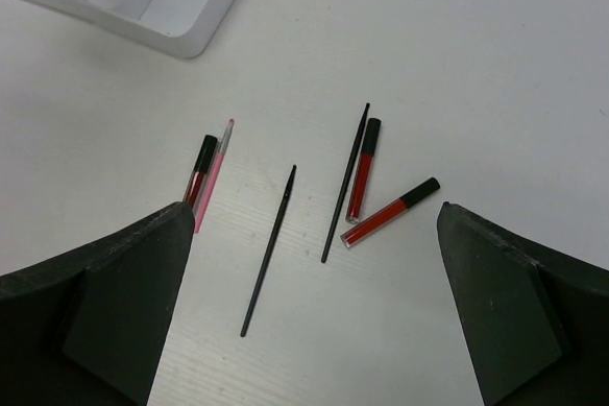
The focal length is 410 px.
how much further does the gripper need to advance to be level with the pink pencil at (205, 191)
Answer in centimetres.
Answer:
14.9 centimetres more.
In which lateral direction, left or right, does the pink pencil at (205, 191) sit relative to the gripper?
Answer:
Left.
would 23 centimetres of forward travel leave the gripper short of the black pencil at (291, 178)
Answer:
no
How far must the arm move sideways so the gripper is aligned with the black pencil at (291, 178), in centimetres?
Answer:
Looks like 2.1 centimetres left.
